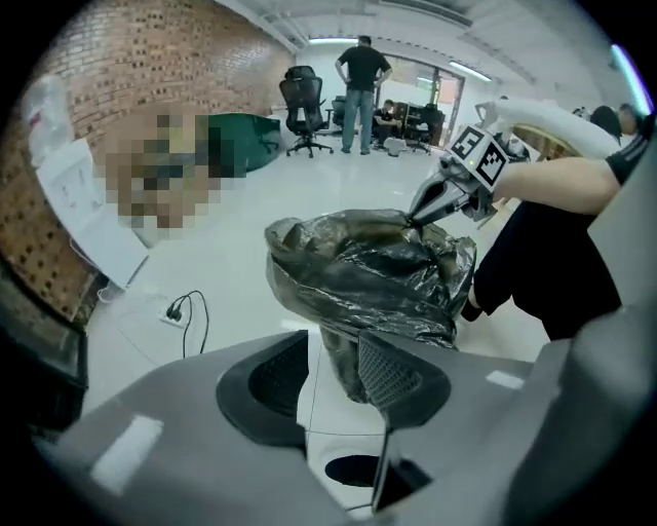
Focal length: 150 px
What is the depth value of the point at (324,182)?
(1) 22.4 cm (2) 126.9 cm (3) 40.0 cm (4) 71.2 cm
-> 2
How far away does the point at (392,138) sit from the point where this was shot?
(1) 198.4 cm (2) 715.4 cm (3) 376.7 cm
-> 1
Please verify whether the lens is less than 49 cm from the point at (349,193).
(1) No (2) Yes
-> 1
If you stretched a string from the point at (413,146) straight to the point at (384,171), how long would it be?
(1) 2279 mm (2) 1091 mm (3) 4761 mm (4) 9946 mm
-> 1
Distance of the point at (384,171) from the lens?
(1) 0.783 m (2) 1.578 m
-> 2
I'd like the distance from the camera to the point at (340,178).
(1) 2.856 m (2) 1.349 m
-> 2
